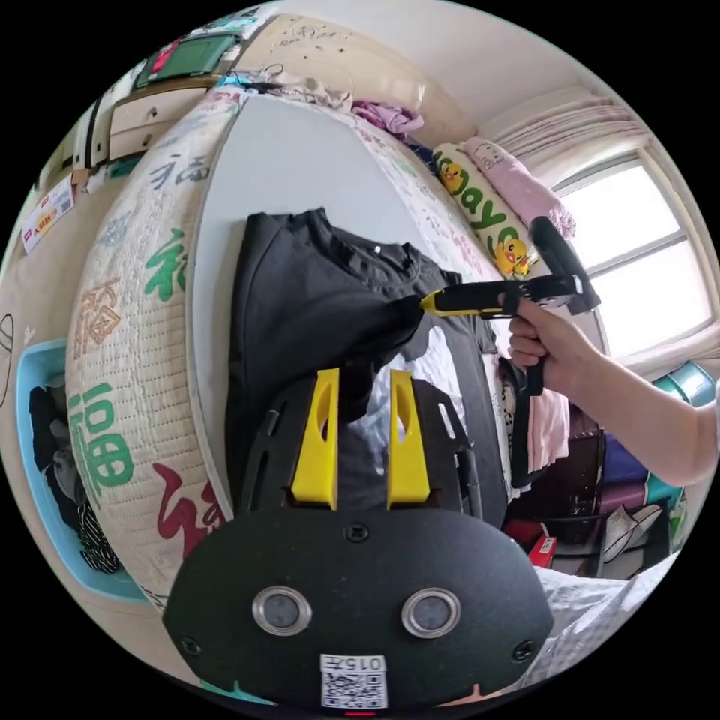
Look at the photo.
Question: Need depth of the point at (216, 259) from the camera.
A) 14.2 in
B) 56.1 in
C) 28.2 in
D) 7.2 in
Answer: D) 7.2 in

Question: The point at (290, 544) — depth?
A) 1.6 in
B) 3.1 in
Answer: A) 1.6 in

Question: The point at (237, 475) — depth?
A) 5.8 in
B) 9.2 in
Answer: A) 5.8 in

Question: Which sits in front relative to the camera, the point at (511, 271) or the point at (383, 378)?
A) the point at (511, 271)
B) the point at (383, 378)
Answer: B) the point at (383, 378)

Question: Estimate the distance between the camera and the point at (348, 455).
A) 14.5 in
B) 8.4 in
Answer: B) 8.4 in

Question: Next, the distance between the point at (383, 378) and the point at (237, 475).
A) 13.5 in
B) 7.7 in
C) 4.4 in
Answer: B) 7.7 in

